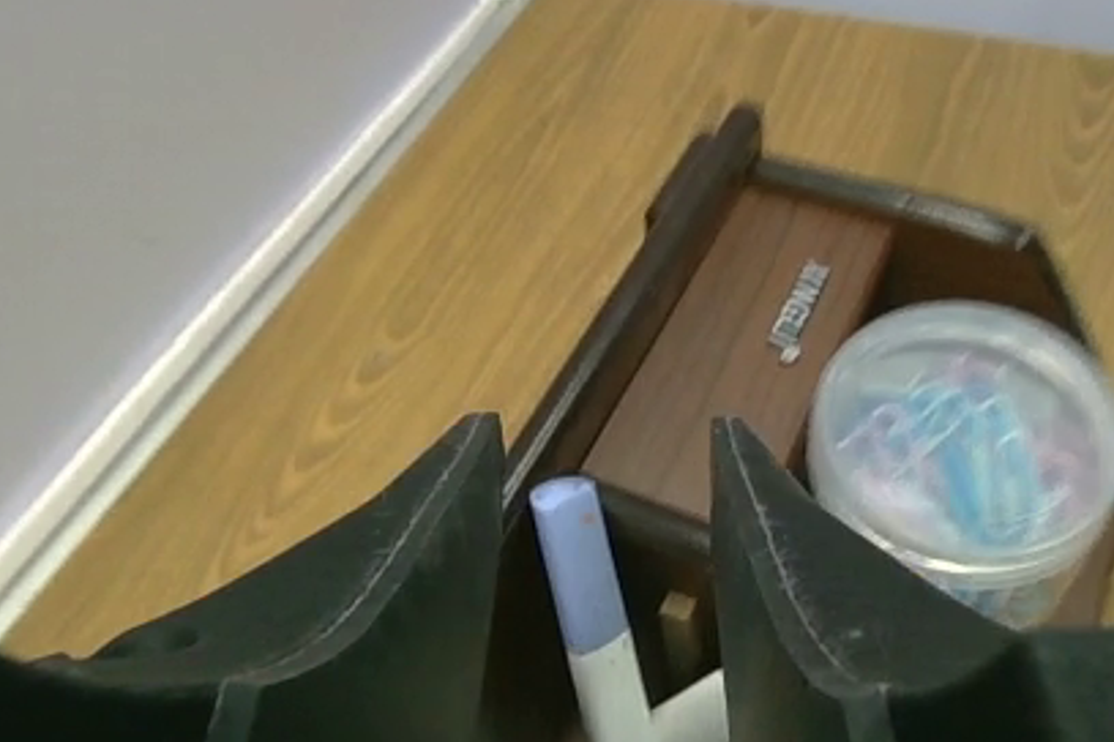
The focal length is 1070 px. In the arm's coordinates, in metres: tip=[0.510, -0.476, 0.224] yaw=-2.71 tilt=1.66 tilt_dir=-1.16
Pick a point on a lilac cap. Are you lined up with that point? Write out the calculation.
Lilac cap: at (569, 511)
Spot straight below the gripper: (677, 706)
Gap right in the picture ≈ -0.014 m
Gap up in the picture ≈ 0.017 m
Picture right, in the arm's axes = (cos(yaw), sin(yaw)) = (cos(-2.71), sin(-2.71)) = (-0.908, -0.418)
Picture up, in the arm's axes = (-sin(yaw), cos(yaw)) = (0.418, -0.908)
Move = gap right * picture right + gap up * picture up = -0.014 * (-0.908, -0.418) + 0.017 * (0.418, -0.908) = (0.020, -0.010) m
Goal = tip + move = (0.510, -0.476) + (0.020, -0.010) = (0.530, -0.486) m
Length of the move = sqrt(0.020^2 + (-0.010)^2) = 0.022 m
Lined up (within 0.02 m)? 0.022 >= 0.02, so no
